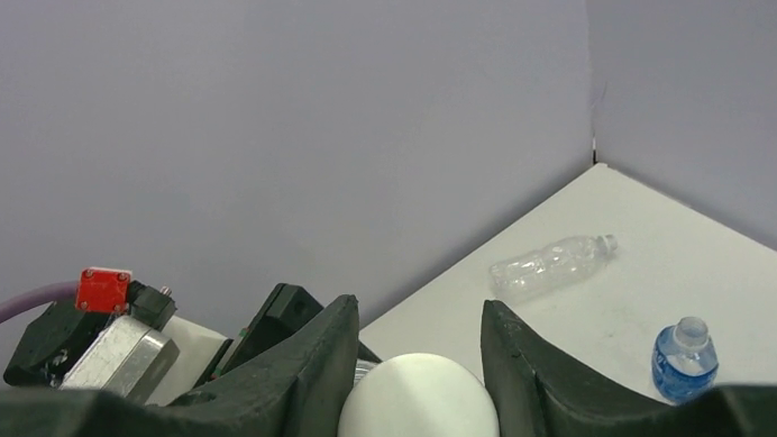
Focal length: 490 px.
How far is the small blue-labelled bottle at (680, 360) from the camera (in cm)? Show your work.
Real span ≈ 6.7 cm
Edges: (652, 370), (714, 349)
Apparent span = √((714 − 652)² + (370 − 349)²) = 65 px
Distance from the camera = focal length × real span / apparent span = 490 × 6.7 / 65 = 50.5 cm
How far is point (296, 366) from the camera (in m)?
0.09
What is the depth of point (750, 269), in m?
0.73
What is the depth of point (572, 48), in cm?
80.2
